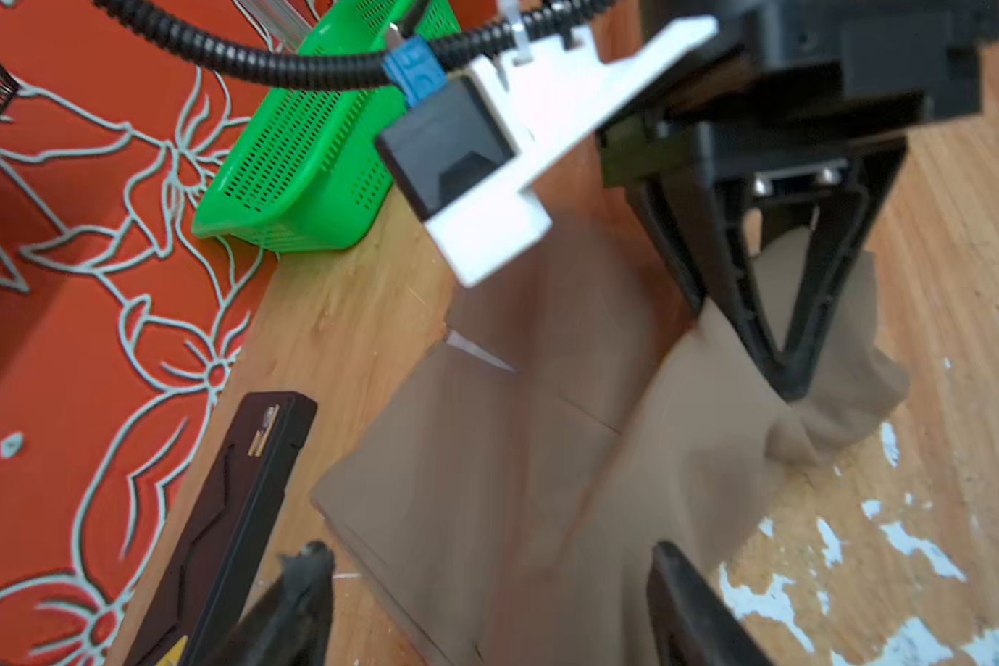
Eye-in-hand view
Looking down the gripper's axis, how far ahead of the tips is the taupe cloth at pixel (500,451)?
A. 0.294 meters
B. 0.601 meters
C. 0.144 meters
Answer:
C
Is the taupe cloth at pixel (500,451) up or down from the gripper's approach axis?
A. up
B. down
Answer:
B
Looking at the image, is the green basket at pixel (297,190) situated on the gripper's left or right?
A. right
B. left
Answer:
B
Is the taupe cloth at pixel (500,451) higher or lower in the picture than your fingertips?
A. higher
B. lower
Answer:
A
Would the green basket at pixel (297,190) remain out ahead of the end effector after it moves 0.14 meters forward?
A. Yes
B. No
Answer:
A
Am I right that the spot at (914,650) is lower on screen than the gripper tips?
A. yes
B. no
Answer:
A
